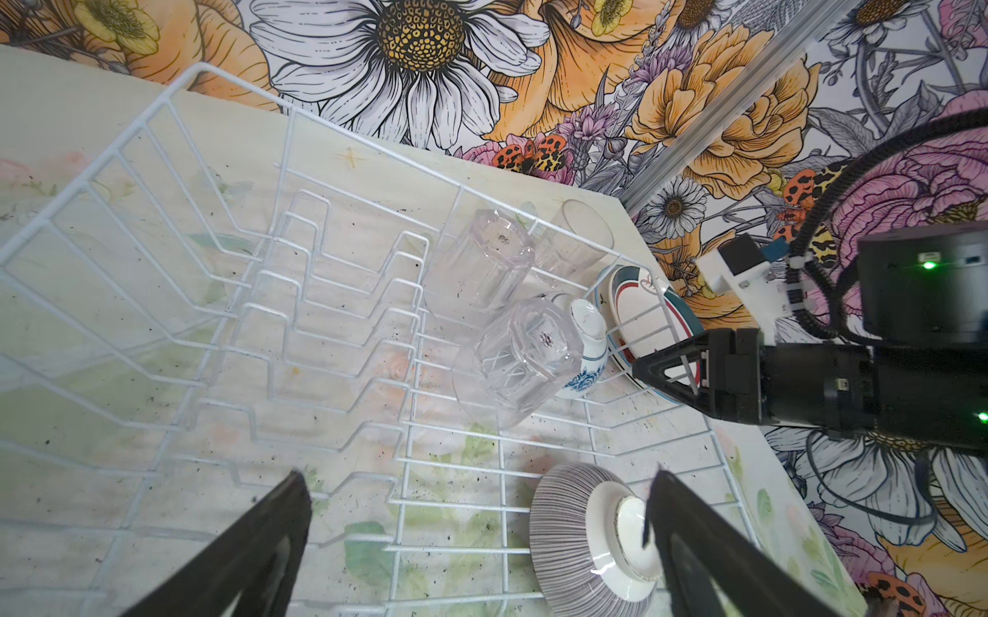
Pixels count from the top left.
What is the two-direction offset between the gripper axis and the upturned ribbed bowl located at (578, 539) (mm)? 70 mm right / 165 mm down
After a 40 mm push forward along its pointing axis, is the end effector still shy of the upturned ribbed bowl located at (578, 539)? True or false? true
